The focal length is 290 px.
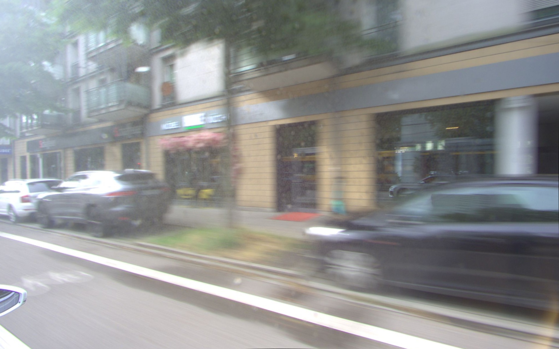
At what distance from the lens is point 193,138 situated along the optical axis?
11998 mm

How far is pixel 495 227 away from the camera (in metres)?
2.92

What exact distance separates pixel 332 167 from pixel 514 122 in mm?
4529

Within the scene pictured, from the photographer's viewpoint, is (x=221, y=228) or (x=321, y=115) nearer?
(x=221, y=228)

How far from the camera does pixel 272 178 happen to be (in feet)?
33.2

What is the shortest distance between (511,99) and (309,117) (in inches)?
203

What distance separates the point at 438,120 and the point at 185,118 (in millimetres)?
10182

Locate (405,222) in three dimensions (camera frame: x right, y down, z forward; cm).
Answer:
(145, 48, 331)

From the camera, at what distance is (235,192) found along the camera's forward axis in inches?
239

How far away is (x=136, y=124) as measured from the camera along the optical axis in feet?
46.3

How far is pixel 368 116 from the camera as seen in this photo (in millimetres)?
8293

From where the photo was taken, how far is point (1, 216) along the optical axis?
11.1 m

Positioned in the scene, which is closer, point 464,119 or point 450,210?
point 450,210

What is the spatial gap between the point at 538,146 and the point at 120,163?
19888mm

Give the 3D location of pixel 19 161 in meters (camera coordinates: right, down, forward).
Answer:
(-20.64, -1.40, 22.68)

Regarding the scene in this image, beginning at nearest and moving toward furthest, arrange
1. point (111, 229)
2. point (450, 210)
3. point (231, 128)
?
point (450, 210) → point (231, 128) → point (111, 229)

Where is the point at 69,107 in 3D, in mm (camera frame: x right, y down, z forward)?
(-12450, -4137, 16878)

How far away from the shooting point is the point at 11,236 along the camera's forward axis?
7423 millimetres

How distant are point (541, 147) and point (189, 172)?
15.1 meters

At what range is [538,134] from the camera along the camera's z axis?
12437mm

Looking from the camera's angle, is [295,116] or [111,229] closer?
[111,229]

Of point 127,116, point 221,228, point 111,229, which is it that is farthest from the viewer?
point 127,116

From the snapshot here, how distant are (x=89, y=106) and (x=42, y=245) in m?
9.95
